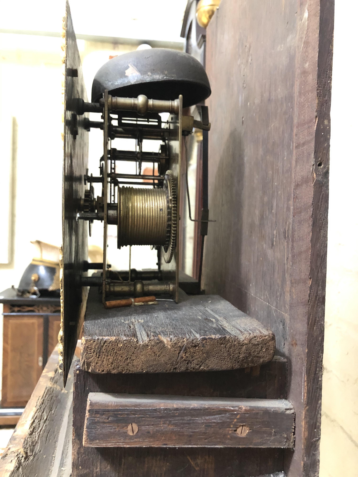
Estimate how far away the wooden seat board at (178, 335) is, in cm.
23.5
